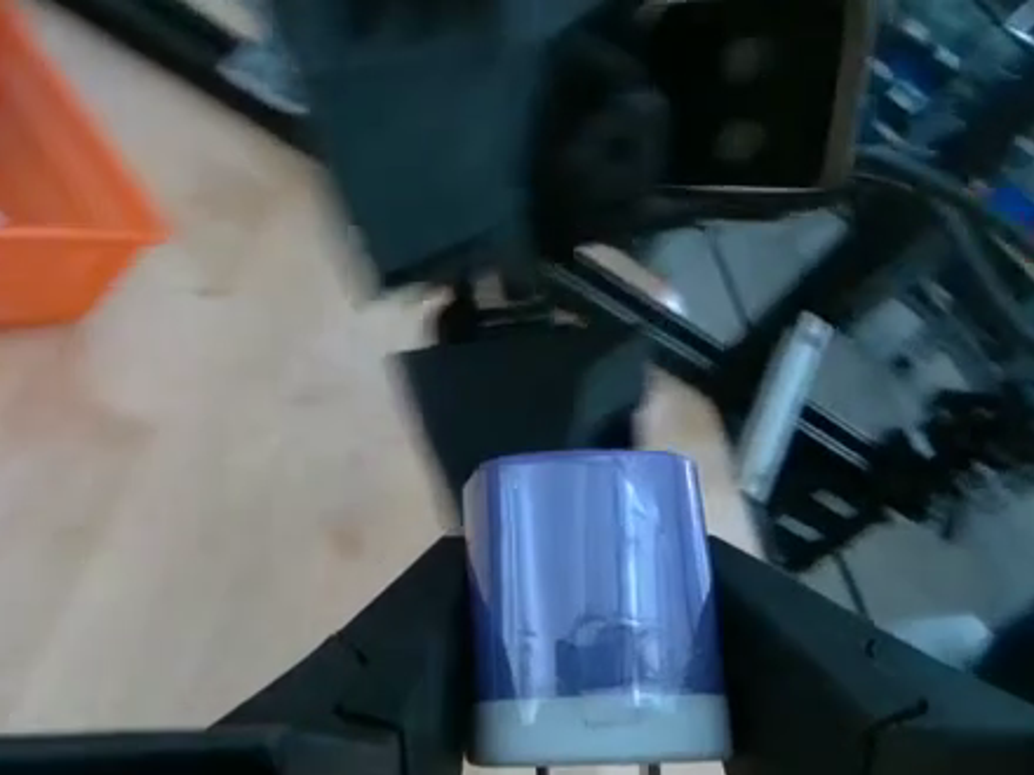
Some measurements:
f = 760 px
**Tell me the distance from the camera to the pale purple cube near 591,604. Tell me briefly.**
The pale purple cube near 591,604 sits about 8.2 centimeters away.

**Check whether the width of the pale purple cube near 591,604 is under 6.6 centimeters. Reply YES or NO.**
YES

